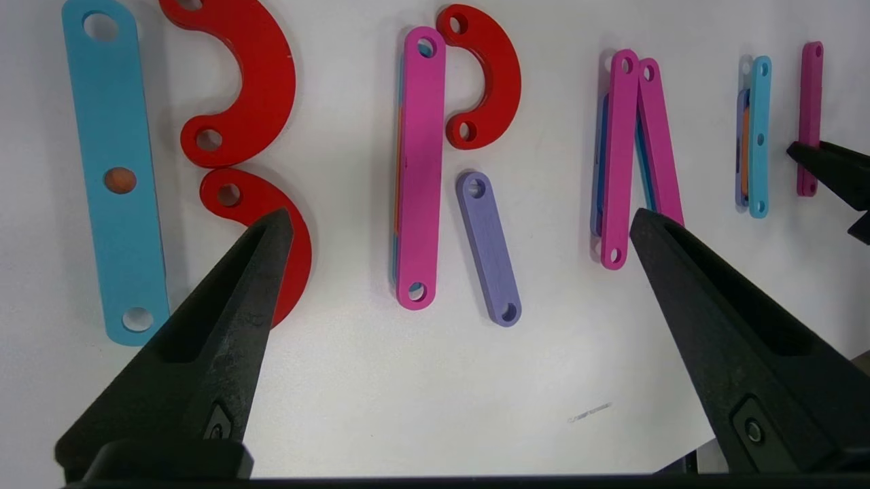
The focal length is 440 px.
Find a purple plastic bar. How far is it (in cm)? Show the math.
Pixel: (476, 194)
Edges: (470, 172), (508, 326)
Size in the image = √((508 − 470)² + (326 − 172)²) = 159 px
Actual size ≈ 8.6 cm
Distance from the camera = focal length × actual size / size in the image = 440 × 8.6 / 159 = 23.8 cm
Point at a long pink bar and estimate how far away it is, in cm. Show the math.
Pixel: (623, 75)
Edges: (612, 269), (626, 49)
Size in the image = √((626 − 612)² + (269 − 49)²) = 220 px
Actual size ≈ 13.0 cm
Distance from the camera = focal length × actual size / size in the image = 440 × 13.0 / 220 = 26.0 cm
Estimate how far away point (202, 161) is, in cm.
16.6
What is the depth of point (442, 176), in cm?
22.2
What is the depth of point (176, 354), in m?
0.074
